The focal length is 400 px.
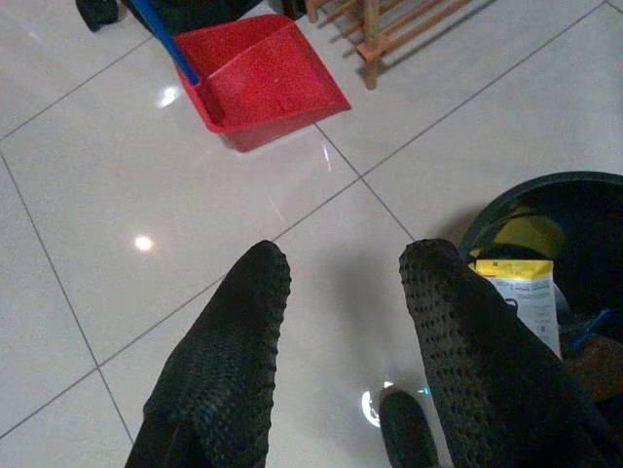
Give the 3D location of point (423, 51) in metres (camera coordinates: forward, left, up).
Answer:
(0.752, -0.211, 0.353)

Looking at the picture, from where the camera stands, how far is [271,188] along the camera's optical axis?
2.387 ft

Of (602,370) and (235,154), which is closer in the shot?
(602,370)

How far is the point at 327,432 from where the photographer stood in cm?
61.1

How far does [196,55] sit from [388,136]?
40.2 cm

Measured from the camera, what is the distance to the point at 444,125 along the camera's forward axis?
70.8 cm

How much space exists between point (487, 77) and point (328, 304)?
50.7 centimetres

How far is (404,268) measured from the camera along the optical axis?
0.10 metres

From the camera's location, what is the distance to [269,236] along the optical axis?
2.307 ft

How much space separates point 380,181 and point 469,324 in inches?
25.45

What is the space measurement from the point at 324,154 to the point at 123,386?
53.8 centimetres

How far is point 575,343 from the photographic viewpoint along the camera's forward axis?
486mm

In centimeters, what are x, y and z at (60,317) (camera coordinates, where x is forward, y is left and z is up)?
(72.0, 46.7, -15.2)

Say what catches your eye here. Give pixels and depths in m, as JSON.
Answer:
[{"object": "bin", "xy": [507, 201], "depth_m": 0.394}]

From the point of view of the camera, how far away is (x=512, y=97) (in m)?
0.70

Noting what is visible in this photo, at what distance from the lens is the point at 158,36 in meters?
0.57
